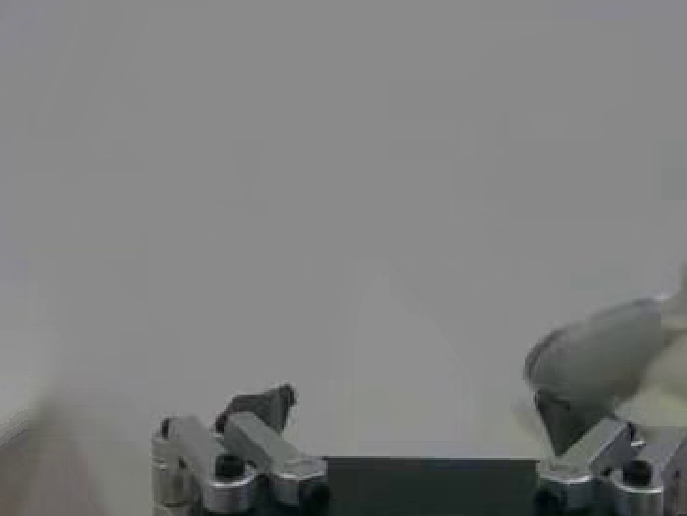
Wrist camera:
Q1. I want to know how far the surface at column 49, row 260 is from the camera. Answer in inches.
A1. 23.4 in

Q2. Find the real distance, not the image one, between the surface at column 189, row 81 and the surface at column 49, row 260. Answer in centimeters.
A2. 21.1 cm

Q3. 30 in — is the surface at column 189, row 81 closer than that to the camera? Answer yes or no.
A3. yes

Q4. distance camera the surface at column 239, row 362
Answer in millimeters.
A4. 610 mm

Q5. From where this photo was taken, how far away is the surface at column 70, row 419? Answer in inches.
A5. 24.5 in

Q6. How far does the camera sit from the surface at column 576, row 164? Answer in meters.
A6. 0.564 m

